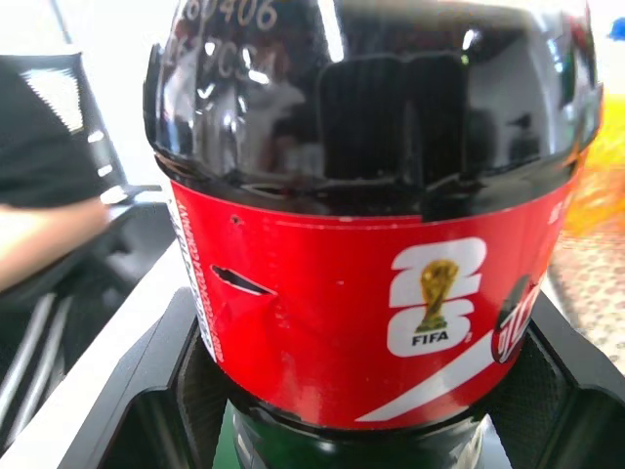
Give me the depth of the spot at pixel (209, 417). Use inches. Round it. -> 3 inches from the camera.
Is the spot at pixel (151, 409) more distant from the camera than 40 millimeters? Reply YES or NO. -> YES
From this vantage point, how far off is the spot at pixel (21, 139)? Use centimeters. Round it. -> Close to 41 centimeters.
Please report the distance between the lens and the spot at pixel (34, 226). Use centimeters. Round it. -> Estimated at 42 centimeters.
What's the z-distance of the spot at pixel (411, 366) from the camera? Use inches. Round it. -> About 2 inches.
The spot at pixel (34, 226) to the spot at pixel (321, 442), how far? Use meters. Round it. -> It's about 0.48 meters.
